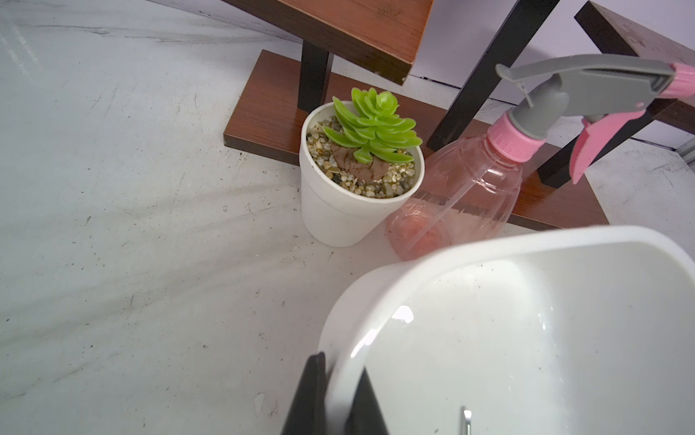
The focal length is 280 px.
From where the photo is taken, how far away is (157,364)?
0.174 m

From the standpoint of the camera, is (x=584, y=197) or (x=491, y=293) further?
(x=584, y=197)

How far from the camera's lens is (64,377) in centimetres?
15.9

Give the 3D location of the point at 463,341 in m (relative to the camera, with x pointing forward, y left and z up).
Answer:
(0.154, -0.062, -0.062)

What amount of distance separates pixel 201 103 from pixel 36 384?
9.67 inches

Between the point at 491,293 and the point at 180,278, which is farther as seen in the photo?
the point at 180,278

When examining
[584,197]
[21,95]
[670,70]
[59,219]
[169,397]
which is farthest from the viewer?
[584,197]

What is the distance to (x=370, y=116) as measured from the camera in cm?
18.6

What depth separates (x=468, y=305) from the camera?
0.512 ft

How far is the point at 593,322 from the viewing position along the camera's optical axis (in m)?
0.153

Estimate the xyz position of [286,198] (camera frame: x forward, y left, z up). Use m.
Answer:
(0.263, 0.057, 0.017)

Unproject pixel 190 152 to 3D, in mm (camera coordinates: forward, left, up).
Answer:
(259, 148, 57)

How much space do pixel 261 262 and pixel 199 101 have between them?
0.186m

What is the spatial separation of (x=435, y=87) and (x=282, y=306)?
39.8 cm

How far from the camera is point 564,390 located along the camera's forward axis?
0.165 metres

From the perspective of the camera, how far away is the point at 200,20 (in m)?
0.365

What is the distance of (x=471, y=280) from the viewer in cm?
15.7

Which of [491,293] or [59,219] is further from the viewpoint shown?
[59,219]

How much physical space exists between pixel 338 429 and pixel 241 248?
17.9 cm

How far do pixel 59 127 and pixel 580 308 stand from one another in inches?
15.85

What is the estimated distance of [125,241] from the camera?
0.671 feet

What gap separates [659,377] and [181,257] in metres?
0.286

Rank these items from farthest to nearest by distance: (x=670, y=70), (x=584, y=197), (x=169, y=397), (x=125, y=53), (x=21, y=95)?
1. (x=584, y=197)
2. (x=125, y=53)
3. (x=21, y=95)
4. (x=169, y=397)
5. (x=670, y=70)
